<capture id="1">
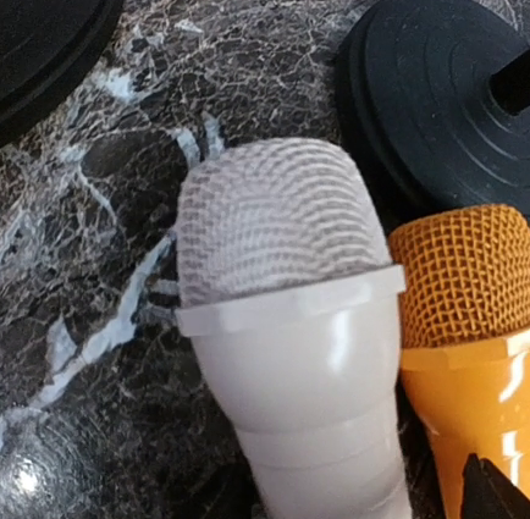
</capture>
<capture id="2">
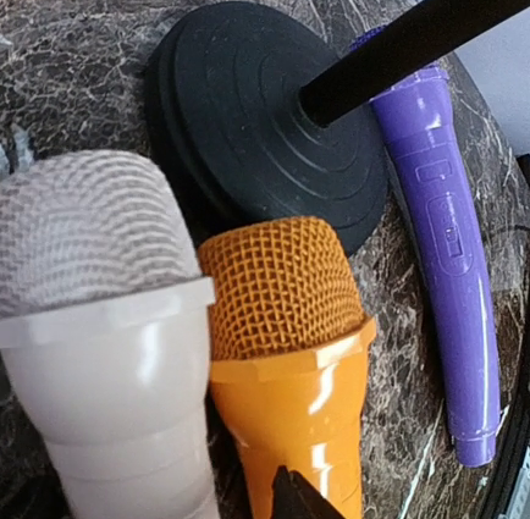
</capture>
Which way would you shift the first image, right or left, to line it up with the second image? left
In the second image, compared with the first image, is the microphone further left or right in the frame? left
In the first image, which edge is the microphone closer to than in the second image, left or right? right
